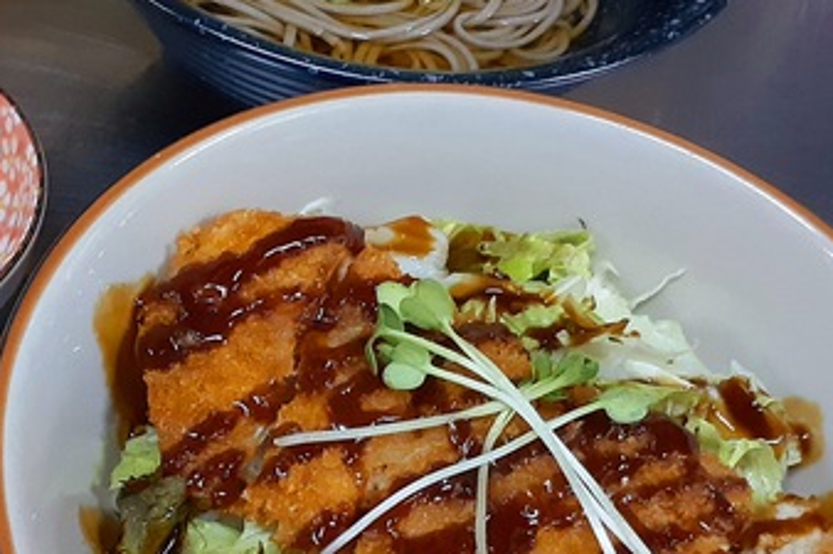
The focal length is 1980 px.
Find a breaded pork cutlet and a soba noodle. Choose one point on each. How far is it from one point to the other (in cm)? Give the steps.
Breaded pork cutlet: pixel (232, 338), depth ≈ 37.2 cm
Soba noodle: pixel (380, 20), depth ≈ 53.8 cm
Gap in the image plane ≈ 9.5 cm
Depth gap = 53.8 - 37.2 = 16.6 cm
Straight-line distance = sqrt(gap in the image plane^2 + depth gap^2) = sqrt(9.5^2 + 16.6^2) = 19.1 cm
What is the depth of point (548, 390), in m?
0.366
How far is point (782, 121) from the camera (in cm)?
56.6
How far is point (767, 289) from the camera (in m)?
0.391
